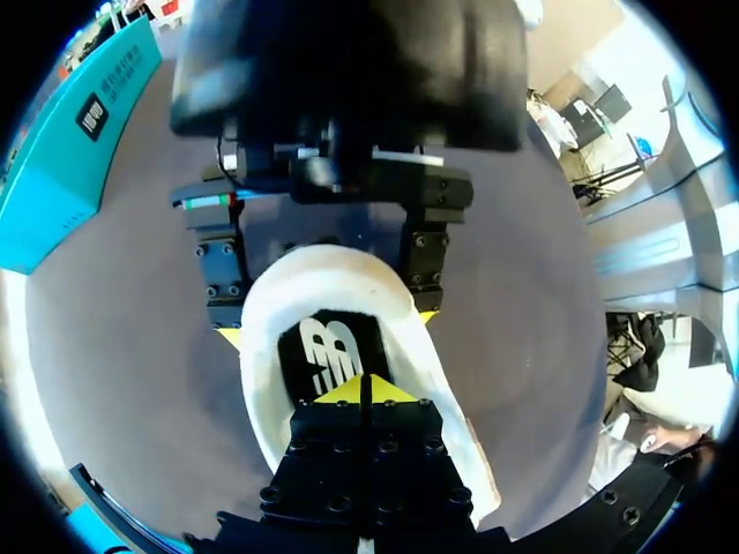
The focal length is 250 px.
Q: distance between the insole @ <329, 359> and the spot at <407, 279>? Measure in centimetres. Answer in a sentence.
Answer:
I'd say 6.0 centimeters.
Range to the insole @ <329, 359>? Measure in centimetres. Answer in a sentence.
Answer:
That's 12.9 centimeters.
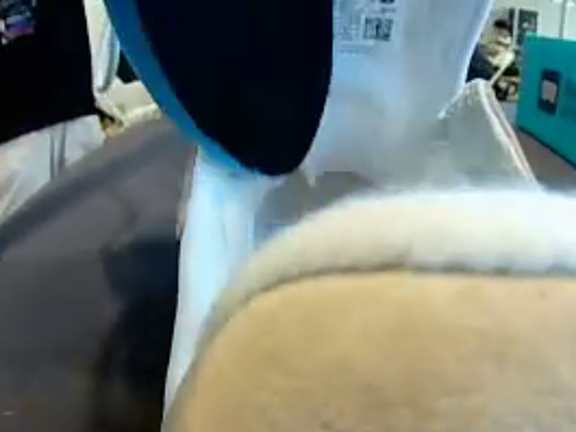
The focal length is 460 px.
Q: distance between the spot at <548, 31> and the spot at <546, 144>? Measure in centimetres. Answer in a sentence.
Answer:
I'd say 447.5 centimeters.
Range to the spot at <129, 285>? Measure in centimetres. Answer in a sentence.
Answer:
That's 27.5 centimeters.
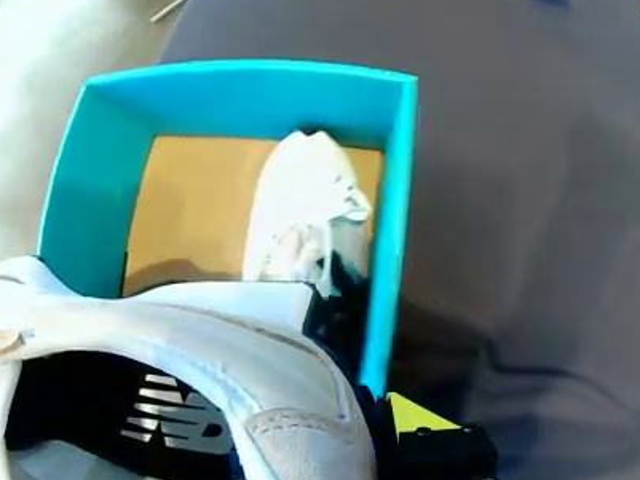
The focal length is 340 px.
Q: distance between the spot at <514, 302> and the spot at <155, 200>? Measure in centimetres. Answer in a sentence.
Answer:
I'd say 42.2 centimeters.
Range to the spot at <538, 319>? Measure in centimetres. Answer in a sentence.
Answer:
That's 31.7 centimeters.
